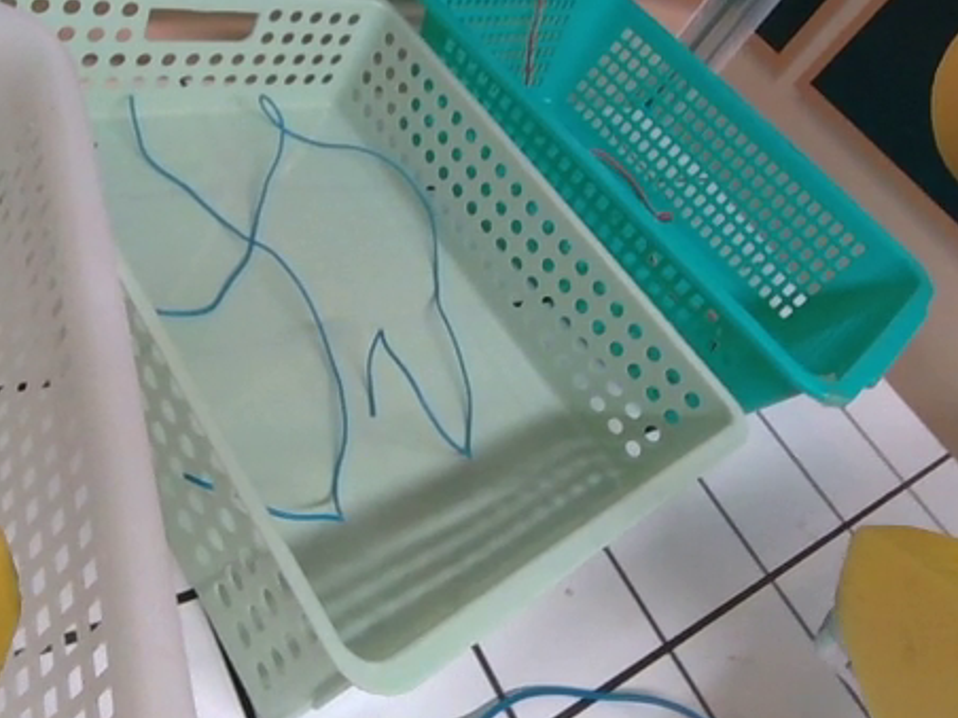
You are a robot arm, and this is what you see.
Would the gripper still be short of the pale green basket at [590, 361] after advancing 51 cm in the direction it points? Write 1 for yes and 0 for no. 0
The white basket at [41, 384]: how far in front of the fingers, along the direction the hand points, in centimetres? 13.5 cm
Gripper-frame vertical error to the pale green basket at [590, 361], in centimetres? 17.8 cm down
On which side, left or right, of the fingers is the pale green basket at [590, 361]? right
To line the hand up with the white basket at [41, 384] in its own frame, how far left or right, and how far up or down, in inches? 4.4 in left, 2.8 in down
